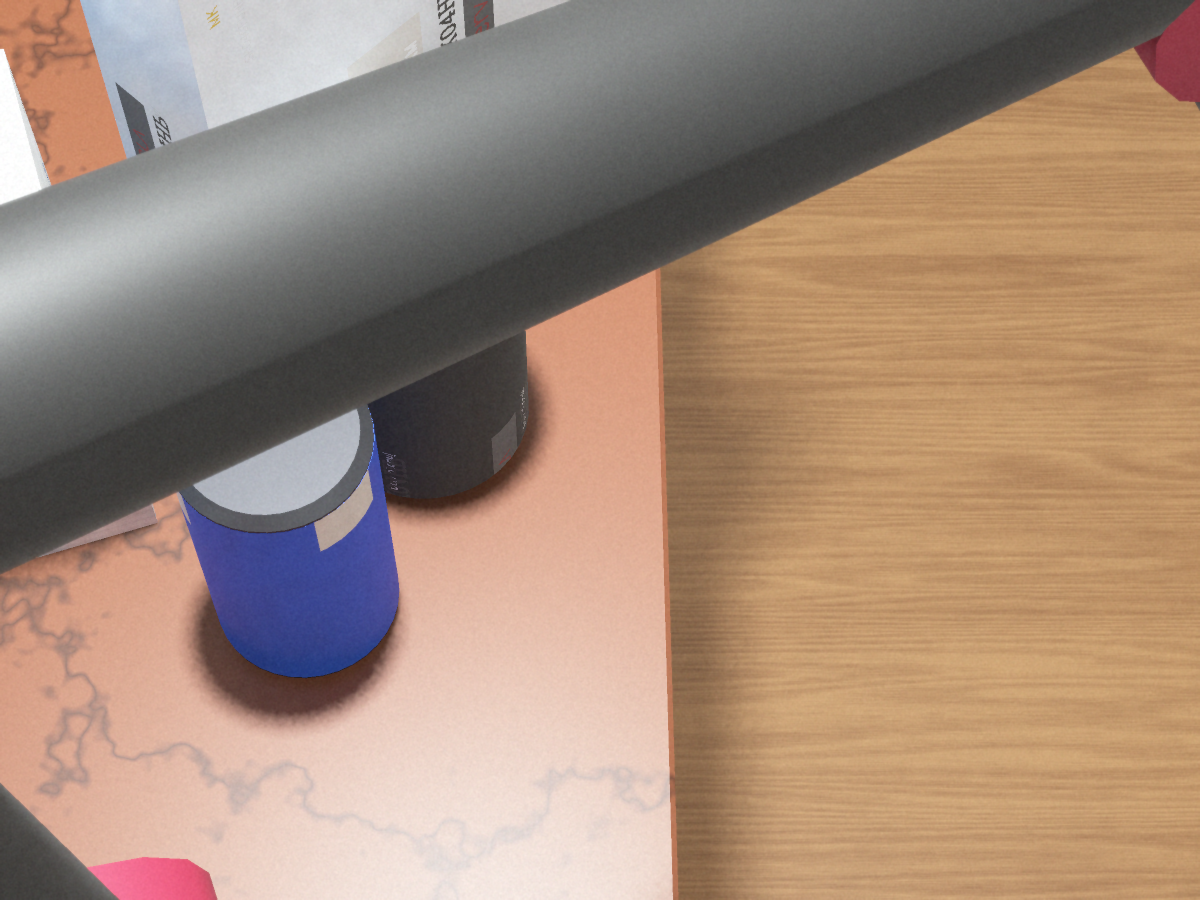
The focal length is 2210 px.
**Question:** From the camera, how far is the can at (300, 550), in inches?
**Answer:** 27.6 inches

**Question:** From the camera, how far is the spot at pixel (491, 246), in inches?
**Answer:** 15.8 inches

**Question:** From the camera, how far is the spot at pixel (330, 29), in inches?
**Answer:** 27.7 inches

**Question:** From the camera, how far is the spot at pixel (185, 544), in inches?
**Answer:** 32.1 inches

